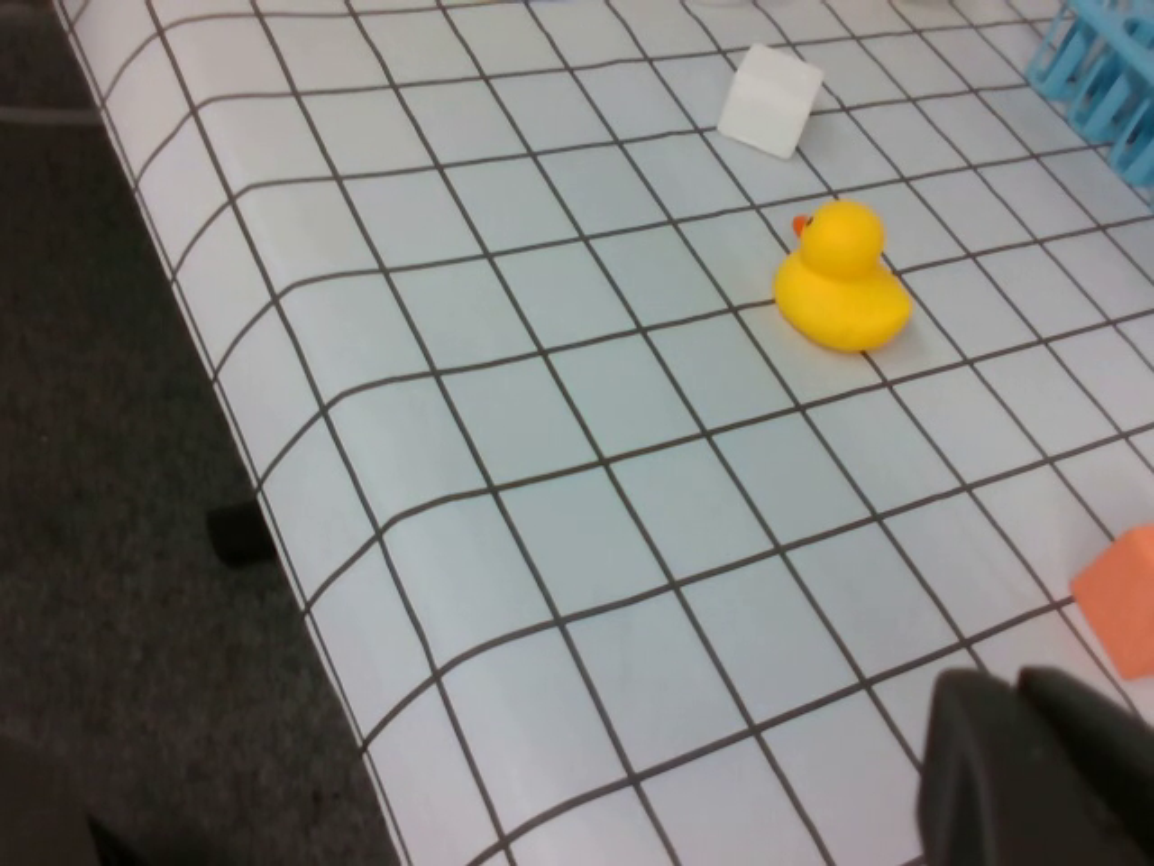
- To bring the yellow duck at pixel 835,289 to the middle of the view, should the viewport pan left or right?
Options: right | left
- right
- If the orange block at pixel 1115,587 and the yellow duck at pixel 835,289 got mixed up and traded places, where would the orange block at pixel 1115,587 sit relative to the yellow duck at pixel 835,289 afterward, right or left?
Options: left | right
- left
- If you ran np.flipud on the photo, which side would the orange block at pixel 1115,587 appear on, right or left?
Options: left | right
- right
